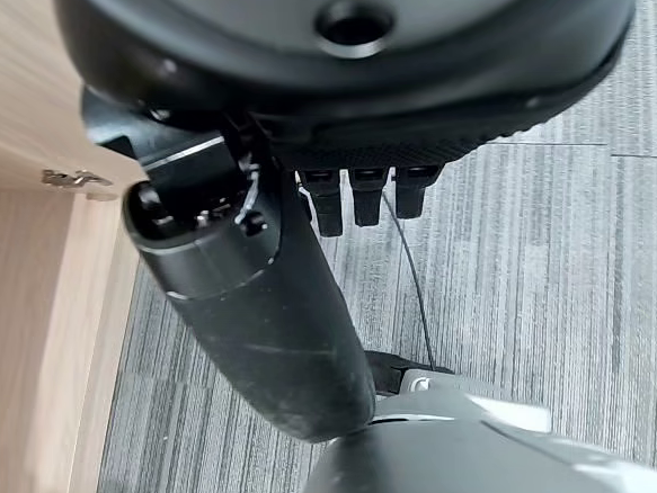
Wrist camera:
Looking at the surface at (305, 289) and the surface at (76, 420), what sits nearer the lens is the surface at (305, 289).
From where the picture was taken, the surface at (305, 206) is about 3.3 inches away.
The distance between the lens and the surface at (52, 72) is 11.2 inches.
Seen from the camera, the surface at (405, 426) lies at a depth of 5.6 inches.
